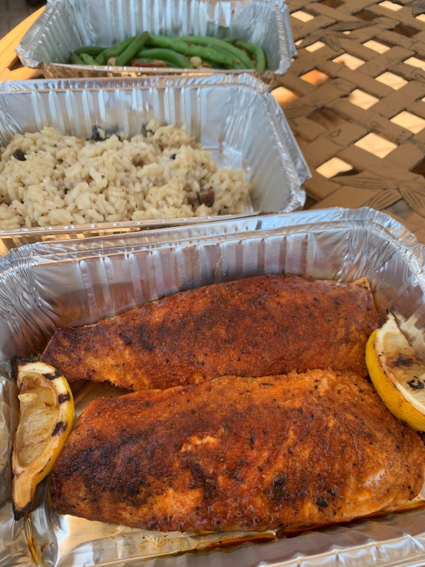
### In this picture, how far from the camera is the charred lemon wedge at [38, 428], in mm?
219

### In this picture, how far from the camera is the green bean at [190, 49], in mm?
420

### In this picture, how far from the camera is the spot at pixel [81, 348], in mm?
242

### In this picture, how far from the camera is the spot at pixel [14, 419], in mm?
223

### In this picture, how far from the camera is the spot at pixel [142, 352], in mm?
240

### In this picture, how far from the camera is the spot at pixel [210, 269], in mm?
266

